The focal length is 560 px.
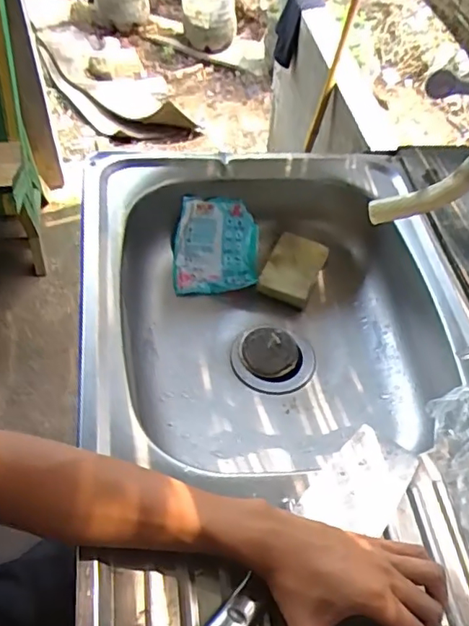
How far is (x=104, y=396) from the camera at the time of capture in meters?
0.521

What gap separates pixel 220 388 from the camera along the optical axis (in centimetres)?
67.3

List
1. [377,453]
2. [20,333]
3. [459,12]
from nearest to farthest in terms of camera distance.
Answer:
[377,453] < [459,12] < [20,333]

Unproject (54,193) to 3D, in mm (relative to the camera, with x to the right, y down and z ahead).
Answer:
(-565, -370, 1873)

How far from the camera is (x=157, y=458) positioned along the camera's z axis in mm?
483

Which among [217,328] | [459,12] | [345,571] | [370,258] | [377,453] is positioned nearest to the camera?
[345,571]

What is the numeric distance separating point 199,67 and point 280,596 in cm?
232.5

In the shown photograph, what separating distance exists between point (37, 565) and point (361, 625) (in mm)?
347

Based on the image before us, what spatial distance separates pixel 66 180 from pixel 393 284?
140.9 cm

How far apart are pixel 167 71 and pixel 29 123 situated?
3.106 ft

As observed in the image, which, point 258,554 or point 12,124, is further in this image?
point 12,124

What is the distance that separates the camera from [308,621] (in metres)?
0.369

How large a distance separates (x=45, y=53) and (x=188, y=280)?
1834 mm

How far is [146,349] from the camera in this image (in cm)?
67.4

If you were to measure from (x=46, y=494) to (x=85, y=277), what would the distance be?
0.255 m

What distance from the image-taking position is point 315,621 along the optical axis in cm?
37.0

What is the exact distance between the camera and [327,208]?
2.574ft

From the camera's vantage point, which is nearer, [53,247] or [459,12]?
[459,12]

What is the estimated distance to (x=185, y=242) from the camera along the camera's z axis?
0.776m

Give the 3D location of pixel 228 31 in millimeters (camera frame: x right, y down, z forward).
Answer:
(-17, -1120, 2406)

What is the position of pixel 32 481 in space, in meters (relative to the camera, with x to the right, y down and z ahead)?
(-0.145, 0.122, 0.402)

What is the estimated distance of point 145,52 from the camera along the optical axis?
2.392 metres

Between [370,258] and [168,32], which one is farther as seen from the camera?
[168,32]
